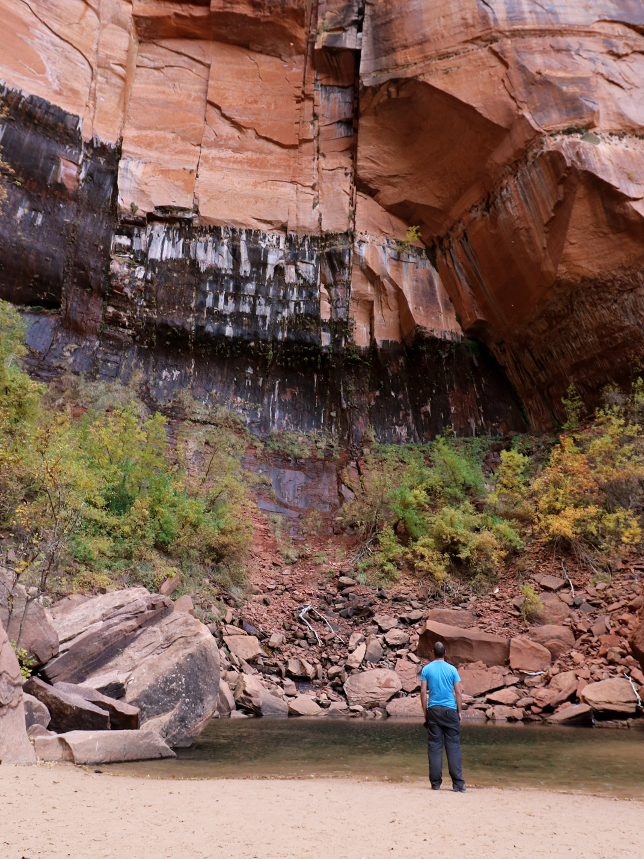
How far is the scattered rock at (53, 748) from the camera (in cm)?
562.9
